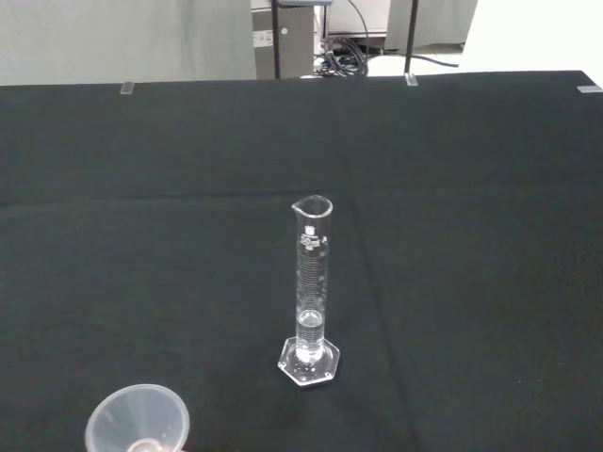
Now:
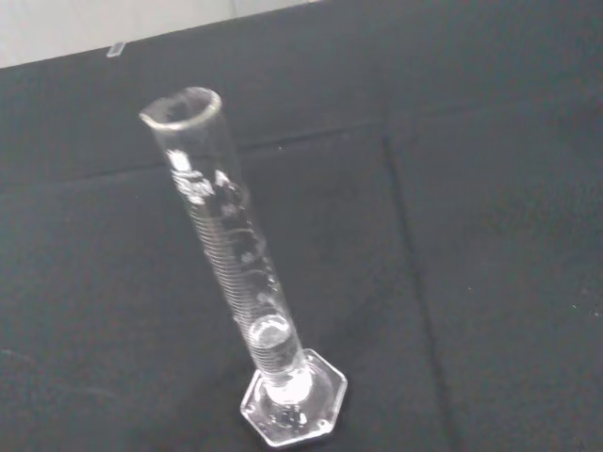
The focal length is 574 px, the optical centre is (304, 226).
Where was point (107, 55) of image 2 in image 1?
[120, 92]
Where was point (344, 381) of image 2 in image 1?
[338, 352]
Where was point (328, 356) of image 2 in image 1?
[327, 337]
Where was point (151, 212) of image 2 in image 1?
[188, 232]
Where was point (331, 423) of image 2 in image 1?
[332, 374]
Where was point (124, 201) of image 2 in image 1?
[165, 220]
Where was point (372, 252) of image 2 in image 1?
[348, 277]
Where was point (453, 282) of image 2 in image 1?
[398, 300]
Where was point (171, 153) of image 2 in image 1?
[307, 227]
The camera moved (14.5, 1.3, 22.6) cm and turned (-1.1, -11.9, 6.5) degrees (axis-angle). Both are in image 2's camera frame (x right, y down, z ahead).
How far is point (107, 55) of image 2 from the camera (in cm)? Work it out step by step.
In image 1: (120, 92)
Lens distortion: small
With the camera's turn undone = (120, 92) rotated by (1.1, 11.9, -6.5) degrees = (230, 101)
Parallax in x = 230 - 107 = 123 px
Pixels from centre = 230 - 304 = -74 px
Depth = (focal length · move right - pixels from centre · move ahead) / parallax = (574 · 14.5 - (-74) · 22.6) / 123 = (8323 - (-1672.4)) / 123 = 9995.4 / 123 = 81.3 cm
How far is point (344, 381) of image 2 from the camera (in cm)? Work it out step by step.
In image 1: (338, 352)
Lens distortion: small
With the camera's turn undone = (338, 352) rotated by (1.1, 11.9, -6.5) degrees = (474, 333)
Parallax in x = 474 - 344 = 130 px
Pixels from centre = 474 - 304 = 170 px
Depth = (focal length · move right - pixels from centre · move ahead) / parallax = (574 · 14.5 - 170 · 22.6) / 130 = (8323 - 3842) / 130 = 4481 / 130 = 34.5 cm
